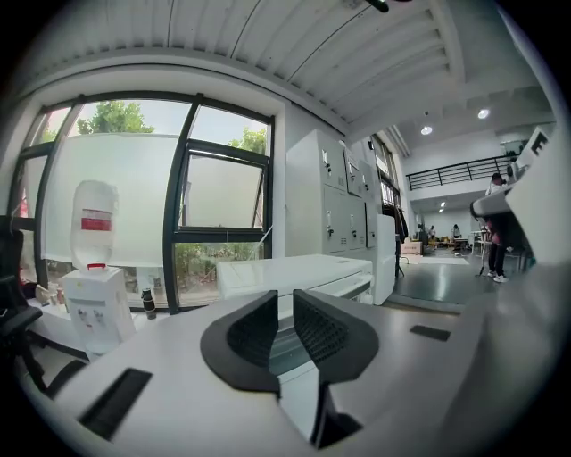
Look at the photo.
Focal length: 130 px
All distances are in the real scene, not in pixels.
1. How far do you reckon pixel 295,228 is from pixel 235,120?
146.9 cm
2. For this image, determine the depth of pixel 311,211.
88.0 cm
3. In three-dimensional space, how far apart are pixel 323,210 and pixel 360,191?
57.6 cm
